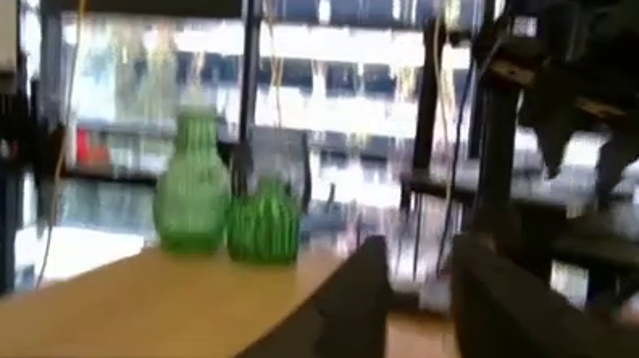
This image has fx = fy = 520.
The physical width of the green vase located at 192,192 comes out to 0.062 m.
The true length of the green vase located at 192,192, not its pixel size, is 0.135 m.
